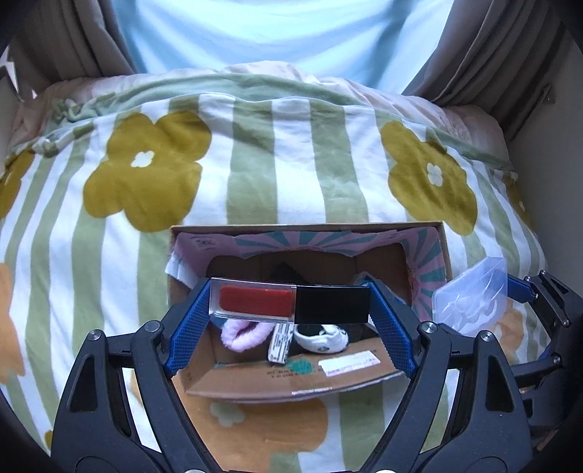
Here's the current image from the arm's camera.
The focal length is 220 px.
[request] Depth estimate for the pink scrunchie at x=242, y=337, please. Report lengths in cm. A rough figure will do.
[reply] 21 centimeters.
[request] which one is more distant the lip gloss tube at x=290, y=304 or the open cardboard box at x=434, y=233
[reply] The open cardboard box.
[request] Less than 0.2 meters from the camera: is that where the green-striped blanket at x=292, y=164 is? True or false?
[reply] False.
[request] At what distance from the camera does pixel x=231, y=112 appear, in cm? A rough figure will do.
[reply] 34 centimeters.
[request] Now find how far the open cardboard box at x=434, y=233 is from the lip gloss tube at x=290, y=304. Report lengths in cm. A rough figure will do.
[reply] 22 centimeters.
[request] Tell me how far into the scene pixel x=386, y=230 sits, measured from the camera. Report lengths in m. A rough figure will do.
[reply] 0.22 meters.
